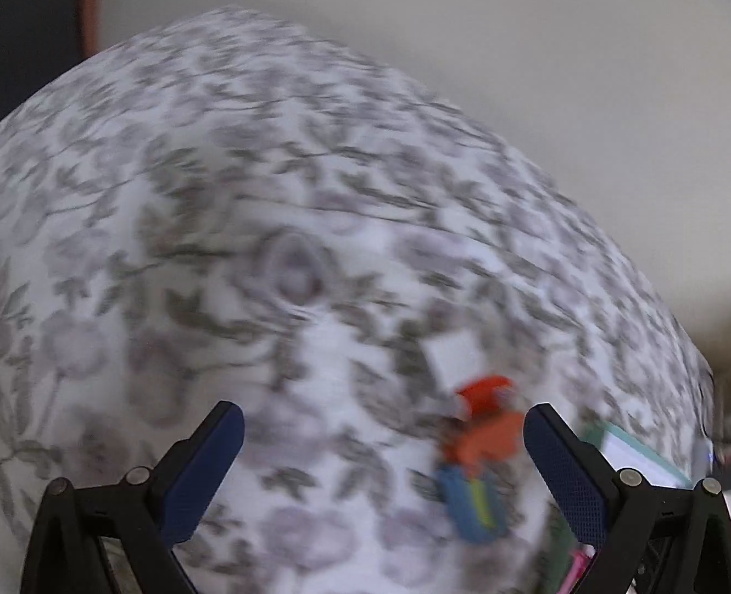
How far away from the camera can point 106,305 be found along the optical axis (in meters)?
0.186

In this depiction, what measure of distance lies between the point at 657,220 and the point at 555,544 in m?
0.480

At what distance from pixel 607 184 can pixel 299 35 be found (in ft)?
1.714

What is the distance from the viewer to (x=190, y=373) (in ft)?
0.620

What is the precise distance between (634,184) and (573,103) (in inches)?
6.03

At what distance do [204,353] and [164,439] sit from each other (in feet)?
0.205

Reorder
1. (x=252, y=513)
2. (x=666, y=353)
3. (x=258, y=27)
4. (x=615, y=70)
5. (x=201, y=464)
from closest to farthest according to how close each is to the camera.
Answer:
(x=201, y=464), (x=252, y=513), (x=615, y=70), (x=666, y=353), (x=258, y=27)

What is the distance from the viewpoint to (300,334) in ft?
0.731

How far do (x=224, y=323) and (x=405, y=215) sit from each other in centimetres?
18.0

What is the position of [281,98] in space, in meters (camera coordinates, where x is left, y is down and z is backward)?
(0.096, -0.222, -0.323)

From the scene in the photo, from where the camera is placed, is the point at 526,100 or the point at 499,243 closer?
the point at 499,243

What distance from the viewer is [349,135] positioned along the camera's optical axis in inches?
12.73

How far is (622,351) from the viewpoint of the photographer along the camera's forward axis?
320mm

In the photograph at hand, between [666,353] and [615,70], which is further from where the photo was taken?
[666,353]

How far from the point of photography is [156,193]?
0.759 feet

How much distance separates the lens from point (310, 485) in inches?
7.20

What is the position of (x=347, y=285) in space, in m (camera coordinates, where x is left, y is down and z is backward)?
(0.013, -0.008, -0.249)

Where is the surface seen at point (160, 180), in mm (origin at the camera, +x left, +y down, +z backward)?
(175, -99, -237)

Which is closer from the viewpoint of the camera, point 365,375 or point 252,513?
point 252,513

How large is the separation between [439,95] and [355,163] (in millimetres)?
235

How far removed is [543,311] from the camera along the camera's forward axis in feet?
0.982

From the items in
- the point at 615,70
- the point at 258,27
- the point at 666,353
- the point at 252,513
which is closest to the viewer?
the point at 252,513

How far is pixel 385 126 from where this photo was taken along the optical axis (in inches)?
13.71
